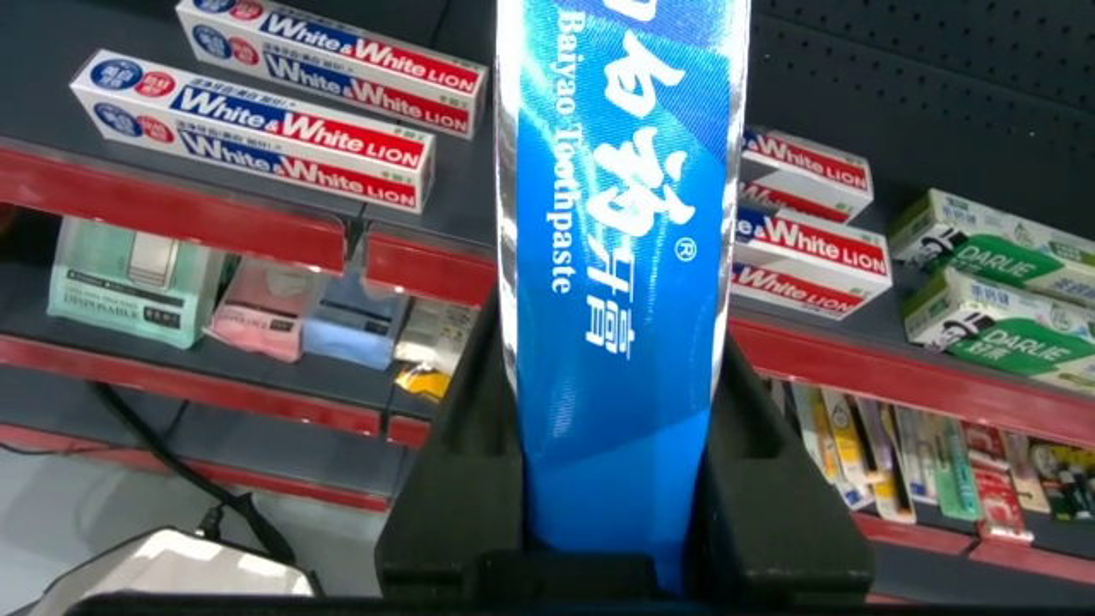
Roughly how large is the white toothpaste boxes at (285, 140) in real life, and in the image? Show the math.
True span ≈ 21.9 cm
Edge pixels: (70, 85), (428, 177)
Apparent span = √((428 - 70)² + (177 - 85)²) = 370 px
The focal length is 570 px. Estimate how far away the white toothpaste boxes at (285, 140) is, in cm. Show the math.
Depth = focal length · true span / apparent span = 570 · 21.9 / 370 = 33.7 cm
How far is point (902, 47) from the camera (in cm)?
51.8
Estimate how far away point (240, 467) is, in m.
1.07
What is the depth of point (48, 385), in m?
1.04
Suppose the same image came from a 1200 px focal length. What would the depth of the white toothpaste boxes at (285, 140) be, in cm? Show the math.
Depth = focal length · true span / apparent span = 1200 · 21.9 / 370 = 71.0 cm
